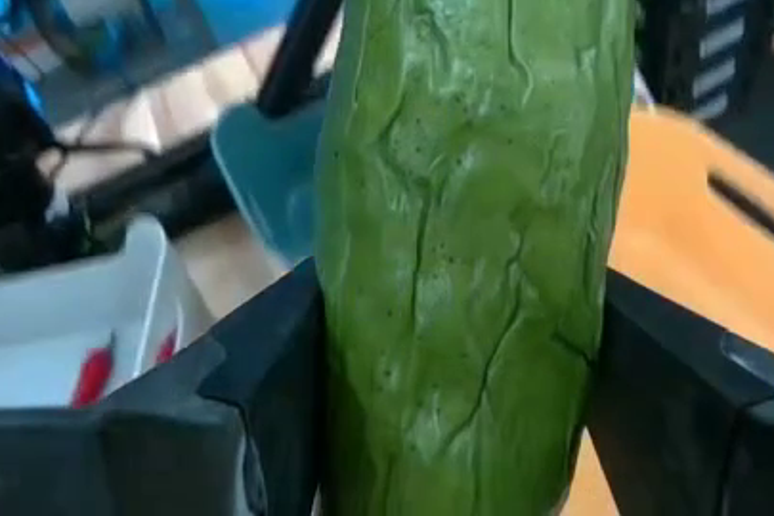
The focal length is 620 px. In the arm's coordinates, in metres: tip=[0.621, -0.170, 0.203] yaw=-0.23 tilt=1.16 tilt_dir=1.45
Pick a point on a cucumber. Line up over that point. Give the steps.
Cucumber: pixel (473, 155)
Spot straight below the gripper: (449, 286)
Offset right in the picture ≈ 0.009 m
Offset up in the picture ≈ -0.010 m (measured in the arm's xy plane; from this camera angle, the point appears above the landing spot)
Picture right, in the arm's axes = (cos(yaw), sin(yaw)) = (cos(-0.23), sin(-0.23)) = (0.974, -0.228)
Picture up, in the arm's axes = (-sin(yaw), cos(yaw)) = (0.228, 0.974)
Move = offset right × picture right + offset up × picture up = 0.009 × (0.974, -0.228) + (-0.010) × (0.228, 0.974) = (0.006, -0.012) m
Target = tip + move = (0.621, -0.170) + (0.006, -0.012) = (0.627, -0.182) m
Distance to move = √(0.006² + (-0.012)²) = 0.013 m
Lined up before the move (within 0.02 m)? 0.013 < 0.02, so yes
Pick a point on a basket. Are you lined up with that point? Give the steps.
Basket: pixel (750, 258)
Spot straight below the gripper: (449, 286)
Offset right in the picture ≈ 0.112 m
Offset up in the picture ≈ 0.103 m
Picture right, in the arm's axes = (cos(yaw), sin(yaw)) = (cos(-0.23), sin(-0.23)) = (0.974, -0.228)
Picture up, in the arm's axes = (-sin(yaw), cos(yaw)) = (0.228, 0.974)
Move = offset right × picture right + offset up × picture up = 0.112 × (0.974, -0.228) + 0.103 × (0.228, 0.974) = (0.133, 0.075) m
Target = tip + move = (0.621, -0.170) + (0.133, 0.075) = (0.754, -0.095) m
Distance to move = √(0.133² + 0.075²) = 0.153 m
Lined up (within 0.02 m)? 0.153 ≥ 0.02, so no
